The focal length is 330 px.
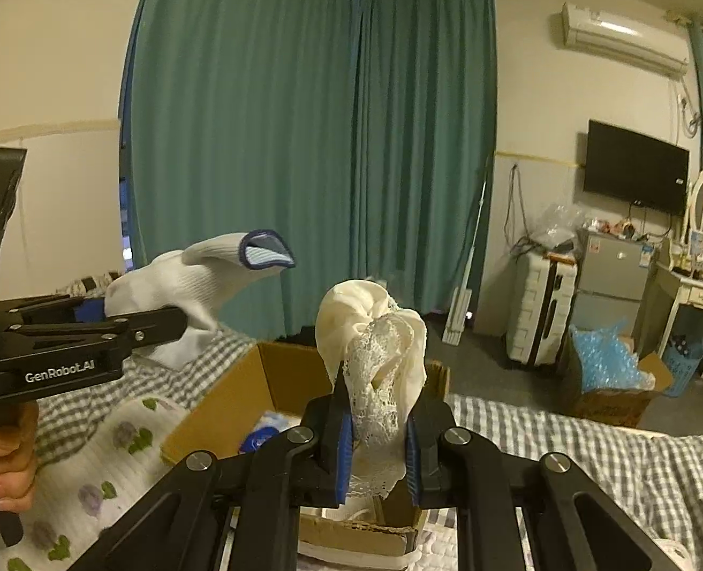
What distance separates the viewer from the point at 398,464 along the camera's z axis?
9.6cm

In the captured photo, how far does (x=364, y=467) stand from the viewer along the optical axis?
0.099 meters

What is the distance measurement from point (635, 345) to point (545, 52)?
189.2cm

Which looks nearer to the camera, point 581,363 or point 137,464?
point 137,464

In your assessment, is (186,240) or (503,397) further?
(503,397)

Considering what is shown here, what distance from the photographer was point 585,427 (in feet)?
1.144

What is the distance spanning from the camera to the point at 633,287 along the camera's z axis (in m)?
1.209

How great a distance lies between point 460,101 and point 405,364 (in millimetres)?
2124

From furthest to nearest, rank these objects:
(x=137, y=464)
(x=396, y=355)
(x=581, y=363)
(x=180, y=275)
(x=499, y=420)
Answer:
(x=581, y=363) → (x=499, y=420) → (x=137, y=464) → (x=180, y=275) → (x=396, y=355)

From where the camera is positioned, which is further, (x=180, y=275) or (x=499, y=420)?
(x=499, y=420)

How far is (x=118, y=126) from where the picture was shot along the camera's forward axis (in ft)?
2.308

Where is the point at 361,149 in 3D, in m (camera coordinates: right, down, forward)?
(0.053, -0.893, 2.046)

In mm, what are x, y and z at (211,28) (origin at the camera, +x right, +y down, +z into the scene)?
(-568, -988, 901)

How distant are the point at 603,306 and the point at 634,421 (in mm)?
608

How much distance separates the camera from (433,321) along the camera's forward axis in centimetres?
219.3

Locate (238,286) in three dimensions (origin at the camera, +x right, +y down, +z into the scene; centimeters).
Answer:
(-6.8, 0.0, 19.2)

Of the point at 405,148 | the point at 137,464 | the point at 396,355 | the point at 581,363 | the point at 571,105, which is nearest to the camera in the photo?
the point at 396,355

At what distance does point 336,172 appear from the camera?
6.448ft

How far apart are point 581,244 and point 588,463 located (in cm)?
140.3

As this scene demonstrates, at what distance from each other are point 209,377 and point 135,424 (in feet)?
0.501

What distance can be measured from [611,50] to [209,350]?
2.367 meters

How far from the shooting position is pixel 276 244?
193mm

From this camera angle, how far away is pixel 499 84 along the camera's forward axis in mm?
1579
